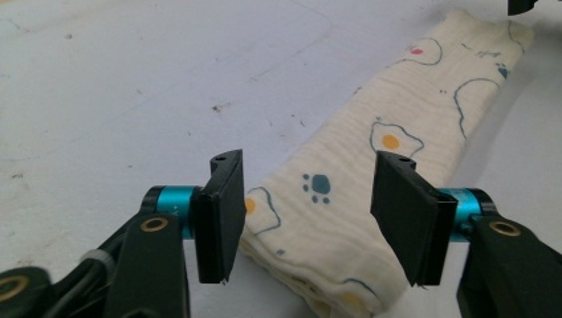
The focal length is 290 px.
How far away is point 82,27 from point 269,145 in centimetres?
21.0

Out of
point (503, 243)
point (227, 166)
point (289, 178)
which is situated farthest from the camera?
point (289, 178)

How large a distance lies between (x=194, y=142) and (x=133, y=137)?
0.038m

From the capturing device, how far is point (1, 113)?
0.181 meters

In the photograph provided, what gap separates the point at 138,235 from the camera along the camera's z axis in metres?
0.062

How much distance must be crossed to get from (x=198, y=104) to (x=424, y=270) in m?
0.170

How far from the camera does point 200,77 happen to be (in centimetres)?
21.6

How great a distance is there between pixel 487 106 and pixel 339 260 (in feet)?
0.516

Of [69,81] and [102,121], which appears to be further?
[69,81]

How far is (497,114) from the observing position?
0.212 metres

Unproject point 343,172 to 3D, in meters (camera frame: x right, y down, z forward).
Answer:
(0.032, 0.007, 0.149)

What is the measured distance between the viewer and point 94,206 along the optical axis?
0.146 metres

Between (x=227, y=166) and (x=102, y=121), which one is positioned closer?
(x=227, y=166)

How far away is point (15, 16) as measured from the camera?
0.825ft

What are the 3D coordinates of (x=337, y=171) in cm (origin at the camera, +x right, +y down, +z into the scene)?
(2.9, 0.6, 15.0)

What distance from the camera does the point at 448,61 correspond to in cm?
21.8

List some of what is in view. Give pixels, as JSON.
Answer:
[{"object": "cloth", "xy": [371, 166]}]

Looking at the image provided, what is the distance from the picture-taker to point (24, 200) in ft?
0.477
